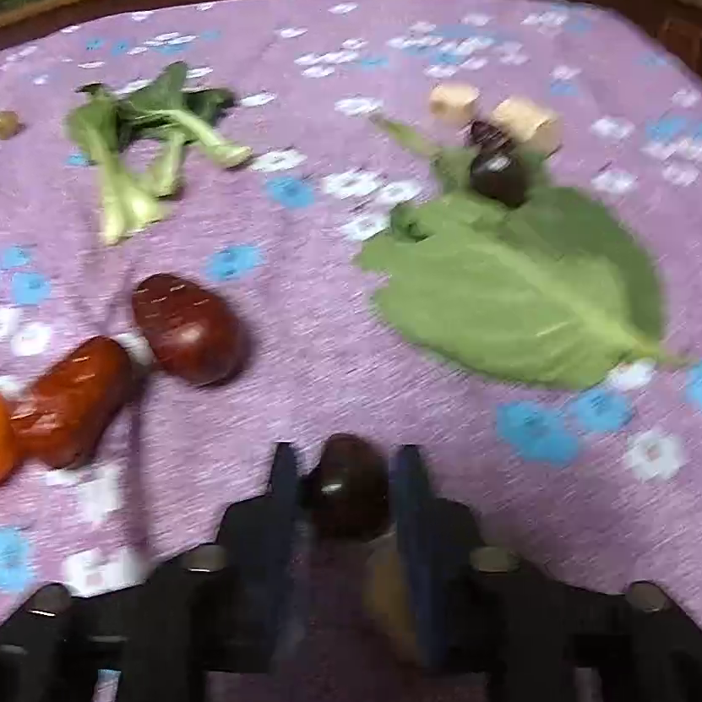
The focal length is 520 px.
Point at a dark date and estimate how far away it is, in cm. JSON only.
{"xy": [346, 497], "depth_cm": 12.4}
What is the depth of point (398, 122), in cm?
28.4
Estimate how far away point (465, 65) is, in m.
0.35
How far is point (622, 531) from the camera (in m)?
0.12
